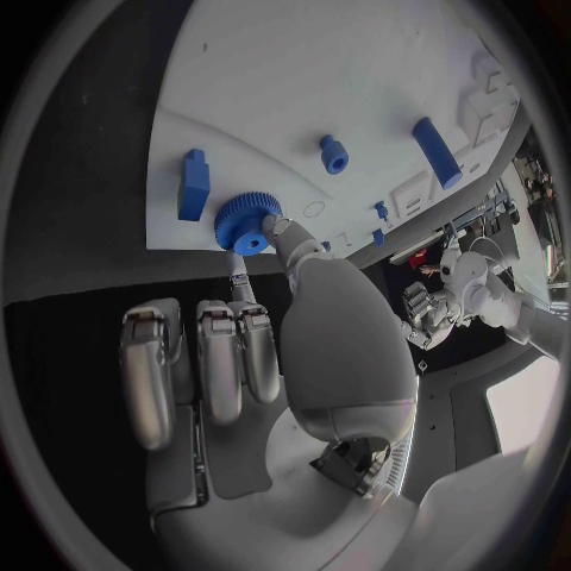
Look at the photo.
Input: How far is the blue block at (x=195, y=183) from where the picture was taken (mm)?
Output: 60 millimeters.
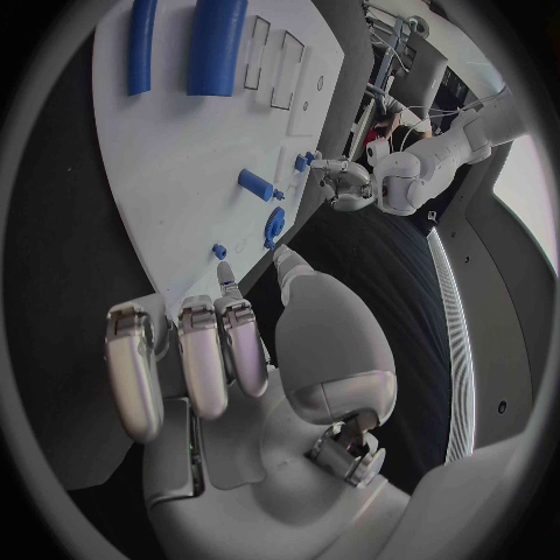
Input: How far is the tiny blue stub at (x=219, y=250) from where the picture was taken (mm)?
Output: 171 millimeters.
